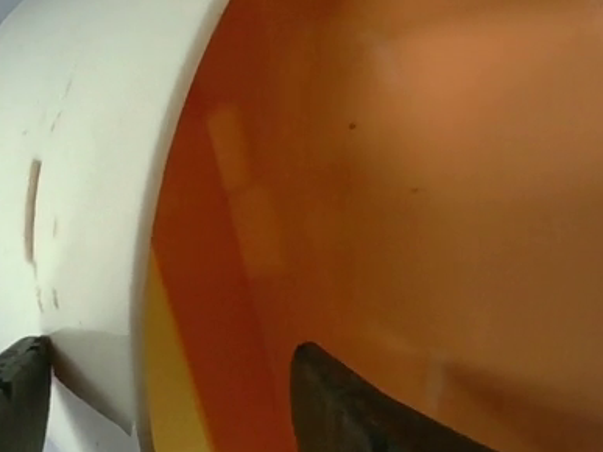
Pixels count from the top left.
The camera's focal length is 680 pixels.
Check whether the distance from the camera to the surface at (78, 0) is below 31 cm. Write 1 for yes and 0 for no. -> 1
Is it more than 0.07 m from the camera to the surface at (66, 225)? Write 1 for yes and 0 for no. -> 1
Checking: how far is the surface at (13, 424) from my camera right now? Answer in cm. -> Roughly 10.2 cm.
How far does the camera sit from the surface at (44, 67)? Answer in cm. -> Close to 14.7 cm.
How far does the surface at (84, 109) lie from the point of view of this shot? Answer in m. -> Around 0.125 m.
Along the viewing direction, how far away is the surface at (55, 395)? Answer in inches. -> The depth is 5.4 in.
